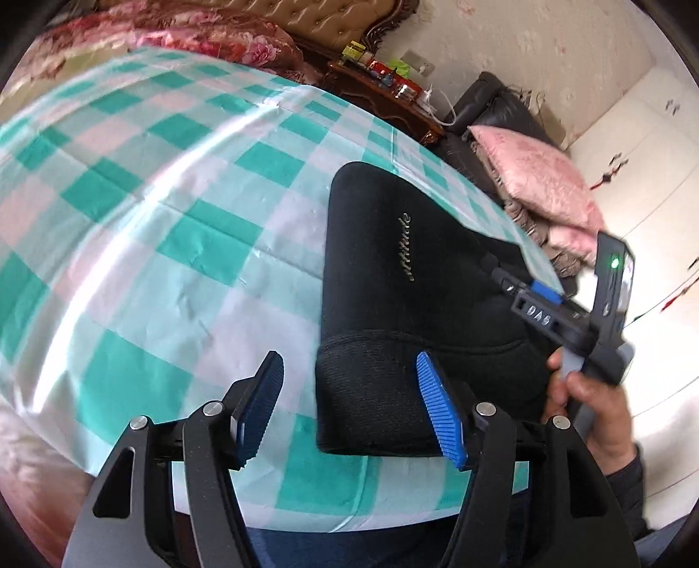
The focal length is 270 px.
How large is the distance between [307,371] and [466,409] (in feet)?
0.330

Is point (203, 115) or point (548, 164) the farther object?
point (548, 164)

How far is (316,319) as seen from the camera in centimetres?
17.5

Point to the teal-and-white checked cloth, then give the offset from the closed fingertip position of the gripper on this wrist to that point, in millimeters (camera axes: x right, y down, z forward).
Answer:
(184, 210), offset (-121, -93, 33)

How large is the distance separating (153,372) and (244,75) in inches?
20.70

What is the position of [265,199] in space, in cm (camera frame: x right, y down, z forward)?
(-7.1, -7.6, 20.8)

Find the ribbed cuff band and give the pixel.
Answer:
(371, 393)

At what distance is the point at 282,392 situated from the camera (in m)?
0.139

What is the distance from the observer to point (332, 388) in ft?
0.400

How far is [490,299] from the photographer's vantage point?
0.749 feet

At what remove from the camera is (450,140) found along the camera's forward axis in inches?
38.98

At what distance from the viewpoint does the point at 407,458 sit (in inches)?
6.00

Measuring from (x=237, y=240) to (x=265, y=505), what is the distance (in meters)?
0.166

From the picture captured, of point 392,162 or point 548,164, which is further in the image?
point 548,164

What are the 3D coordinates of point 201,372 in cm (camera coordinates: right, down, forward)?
(-7.8, 4.3, 12.1)

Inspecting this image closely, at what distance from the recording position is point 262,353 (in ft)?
0.476

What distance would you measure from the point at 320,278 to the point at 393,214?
0.241 feet

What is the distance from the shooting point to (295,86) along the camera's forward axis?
0.423 metres

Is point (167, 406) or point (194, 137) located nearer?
point (167, 406)
